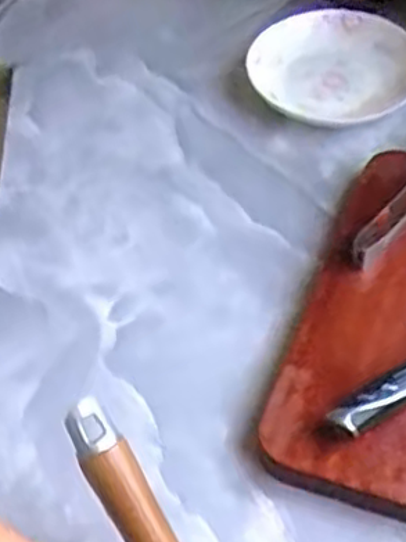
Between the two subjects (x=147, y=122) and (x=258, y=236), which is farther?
(x=147, y=122)

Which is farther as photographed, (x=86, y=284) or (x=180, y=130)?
(x=180, y=130)

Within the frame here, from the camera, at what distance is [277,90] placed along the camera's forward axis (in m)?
0.84

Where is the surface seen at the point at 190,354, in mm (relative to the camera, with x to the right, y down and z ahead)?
(-10, 66, 653)

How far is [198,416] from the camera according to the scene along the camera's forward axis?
612mm

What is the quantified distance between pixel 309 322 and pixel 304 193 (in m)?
0.16

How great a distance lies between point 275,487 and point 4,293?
0.977 feet

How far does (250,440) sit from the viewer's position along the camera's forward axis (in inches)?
23.45

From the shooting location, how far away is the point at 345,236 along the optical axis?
0.70m

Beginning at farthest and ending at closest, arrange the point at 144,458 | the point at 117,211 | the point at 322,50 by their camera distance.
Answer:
the point at 322,50 → the point at 117,211 → the point at 144,458

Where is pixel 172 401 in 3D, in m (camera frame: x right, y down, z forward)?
(-0.023, 0.100, 0.626)

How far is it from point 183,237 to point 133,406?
0.18 meters

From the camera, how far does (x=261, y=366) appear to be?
63.7 centimetres

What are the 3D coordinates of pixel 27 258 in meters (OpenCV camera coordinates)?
(-0.155, -0.010, 0.732)

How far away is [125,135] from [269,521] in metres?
0.44

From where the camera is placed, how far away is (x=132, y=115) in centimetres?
85.8

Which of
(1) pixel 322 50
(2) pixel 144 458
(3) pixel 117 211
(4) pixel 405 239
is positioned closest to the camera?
(2) pixel 144 458

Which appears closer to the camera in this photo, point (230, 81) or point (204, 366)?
point (204, 366)

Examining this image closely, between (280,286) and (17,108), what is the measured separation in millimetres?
381

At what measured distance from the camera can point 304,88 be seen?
84.8 centimetres

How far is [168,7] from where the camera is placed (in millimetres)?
986

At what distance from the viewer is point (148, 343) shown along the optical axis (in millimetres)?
664

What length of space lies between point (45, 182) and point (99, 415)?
0.37 metres
